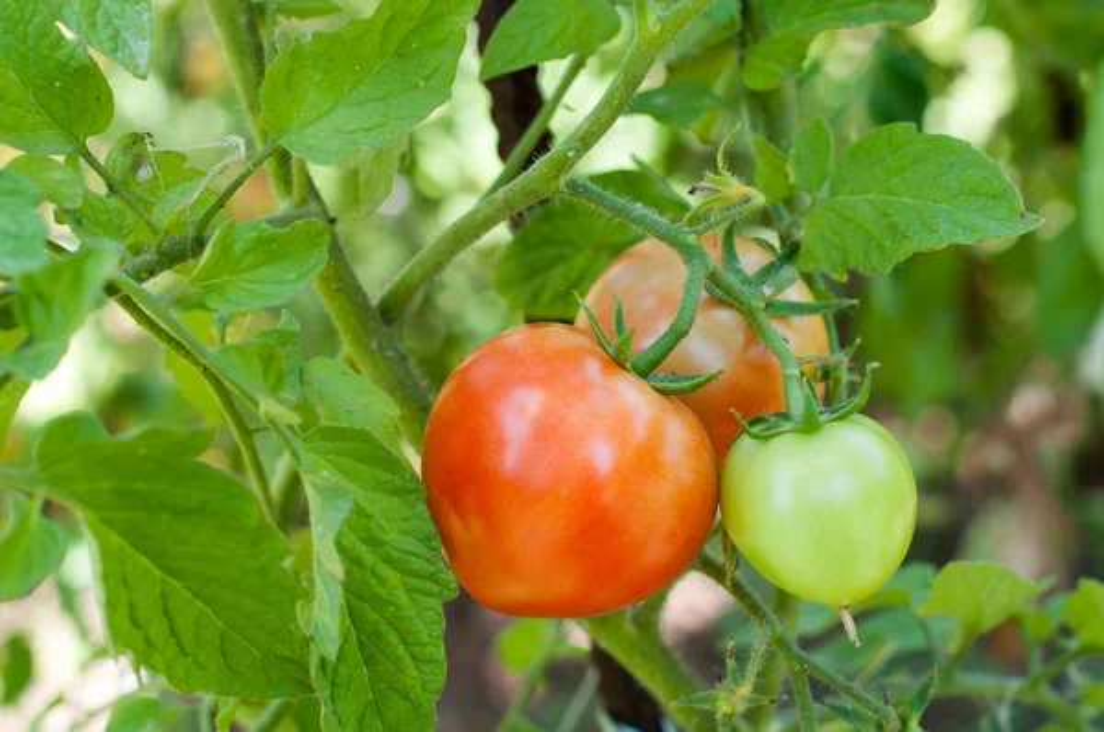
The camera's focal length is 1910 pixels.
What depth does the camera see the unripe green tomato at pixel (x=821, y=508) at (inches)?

Around 18.2 inches

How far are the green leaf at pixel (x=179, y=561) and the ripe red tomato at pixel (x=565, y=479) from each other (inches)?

Around 4.0 inches

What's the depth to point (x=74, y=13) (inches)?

Around 18.0 inches

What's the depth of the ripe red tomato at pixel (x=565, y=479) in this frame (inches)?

Around 18.8 inches

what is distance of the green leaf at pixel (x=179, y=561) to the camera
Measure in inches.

Around 16.9 inches

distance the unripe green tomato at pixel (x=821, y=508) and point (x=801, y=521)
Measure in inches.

Around 0.2 inches

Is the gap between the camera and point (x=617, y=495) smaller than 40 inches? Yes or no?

Yes

